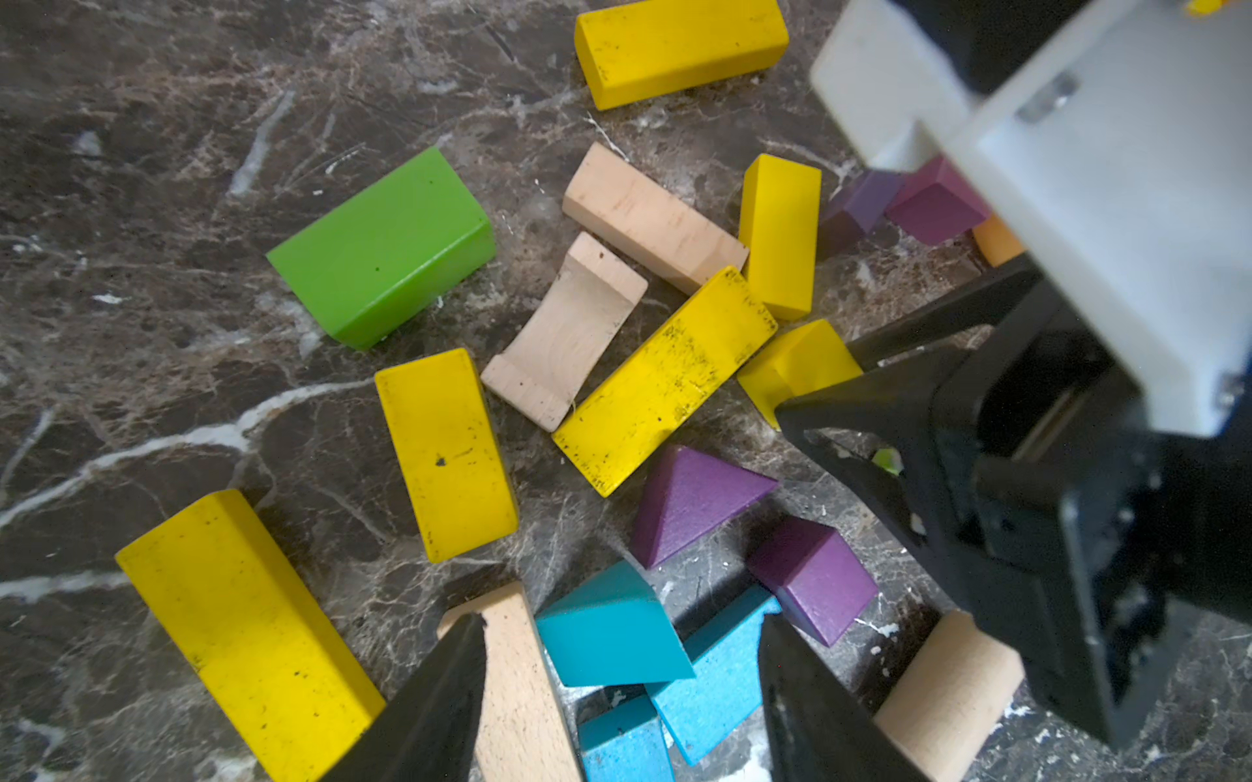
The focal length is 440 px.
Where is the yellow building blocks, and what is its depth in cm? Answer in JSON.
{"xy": [444, 453], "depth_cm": 13.6}
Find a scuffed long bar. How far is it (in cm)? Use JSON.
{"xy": [665, 380], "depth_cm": 16.1}
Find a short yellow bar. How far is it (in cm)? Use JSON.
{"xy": [780, 234], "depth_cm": 18.5}
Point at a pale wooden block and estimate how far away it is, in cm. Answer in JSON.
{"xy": [650, 216], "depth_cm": 17.3}
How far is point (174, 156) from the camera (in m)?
0.152
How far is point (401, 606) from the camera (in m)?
0.156
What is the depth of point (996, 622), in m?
0.091
